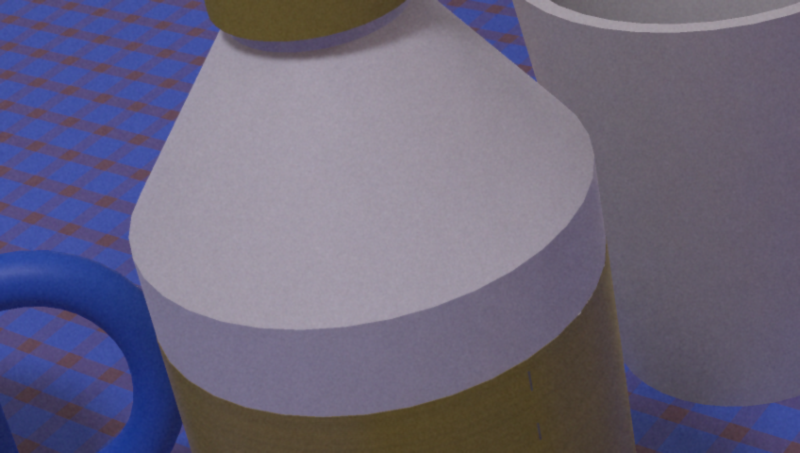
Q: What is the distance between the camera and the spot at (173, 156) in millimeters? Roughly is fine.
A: 262 millimetres
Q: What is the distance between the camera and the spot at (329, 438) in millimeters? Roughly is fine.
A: 255 millimetres
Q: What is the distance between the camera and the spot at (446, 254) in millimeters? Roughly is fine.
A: 245 millimetres
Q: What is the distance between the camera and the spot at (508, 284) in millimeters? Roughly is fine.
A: 248 millimetres
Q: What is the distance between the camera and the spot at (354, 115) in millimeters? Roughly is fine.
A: 245 millimetres
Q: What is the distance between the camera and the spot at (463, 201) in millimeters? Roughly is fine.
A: 247 millimetres
